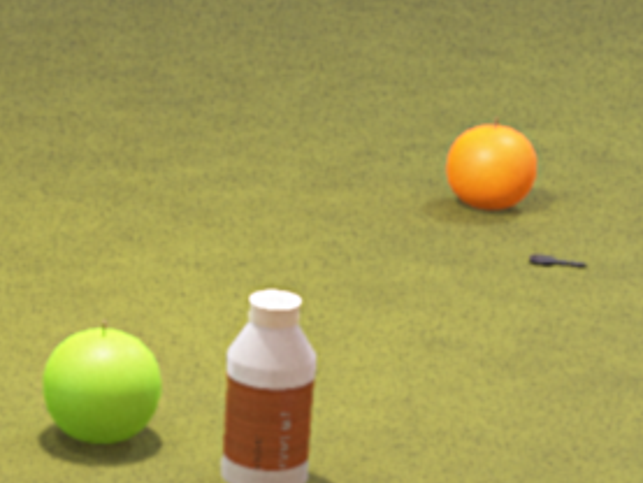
Q1. Does the camera see pixel (177,375) from a shorter distance than the bottle near (270,400)? (yes/no)
A1. No.

Q2. Which is farther from the spot the photo was taken from, pixel (639,87) or pixel (121,344)?
A2. pixel (639,87)

Q3. What depth would a depth sensor at the camera report for pixel (261,437) in meters? Number only.
A3. 1.22

Q4. Depth estimate for pixel (242,453), please. In meters, please. Number only.
A4. 1.23

Q5. How distant is the bottle near (270,400) from pixel (121,344) in meters? Number only.
A5. 0.11

Q6. Please report the distance between the lens and pixel (634,465). In meters, please. Number only.
A6. 1.32

Q7. If you measured straight from pixel (639,87) to pixel (242,453) with a ruler, what would you get in meters? Number only.
A7. 1.24

